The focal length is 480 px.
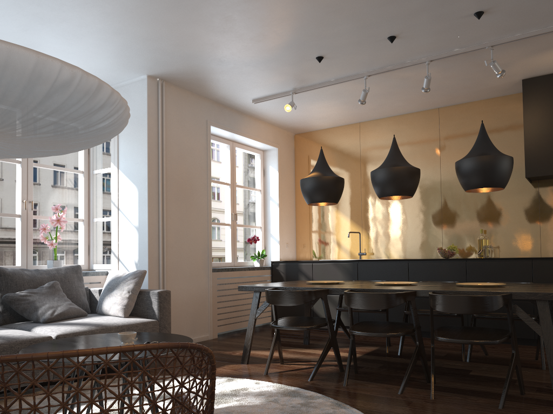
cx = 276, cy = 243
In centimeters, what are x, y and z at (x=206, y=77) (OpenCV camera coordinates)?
(-73, -170, 491)

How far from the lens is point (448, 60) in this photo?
4575mm

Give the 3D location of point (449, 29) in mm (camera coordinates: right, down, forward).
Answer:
(1430, -1767, 3947)

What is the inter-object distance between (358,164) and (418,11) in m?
3.03

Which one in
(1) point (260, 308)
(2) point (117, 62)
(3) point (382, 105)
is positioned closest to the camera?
(1) point (260, 308)

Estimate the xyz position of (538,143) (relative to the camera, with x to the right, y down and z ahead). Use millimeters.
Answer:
(2730, -1035, 4972)

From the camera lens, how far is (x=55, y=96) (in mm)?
1810

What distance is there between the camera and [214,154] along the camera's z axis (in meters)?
51.7

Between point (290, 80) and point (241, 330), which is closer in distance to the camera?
point (290, 80)

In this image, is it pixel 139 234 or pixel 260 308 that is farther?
pixel 139 234

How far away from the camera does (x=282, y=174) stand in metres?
6.89

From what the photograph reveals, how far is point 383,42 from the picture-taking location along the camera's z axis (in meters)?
4.18

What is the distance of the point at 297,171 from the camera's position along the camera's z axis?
7148 mm

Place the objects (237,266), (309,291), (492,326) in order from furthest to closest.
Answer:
(237,266)
(492,326)
(309,291)

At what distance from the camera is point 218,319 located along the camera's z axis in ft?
18.4

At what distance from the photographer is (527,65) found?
4720mm

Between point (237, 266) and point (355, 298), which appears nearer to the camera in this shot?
point (355, 298)

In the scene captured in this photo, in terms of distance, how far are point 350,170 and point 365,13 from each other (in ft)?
10.2

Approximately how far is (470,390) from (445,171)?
3400 millimetres

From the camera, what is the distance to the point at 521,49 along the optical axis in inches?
171

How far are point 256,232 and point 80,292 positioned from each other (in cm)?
2430

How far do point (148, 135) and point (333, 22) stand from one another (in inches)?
83.5

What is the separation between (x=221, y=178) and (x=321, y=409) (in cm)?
5004
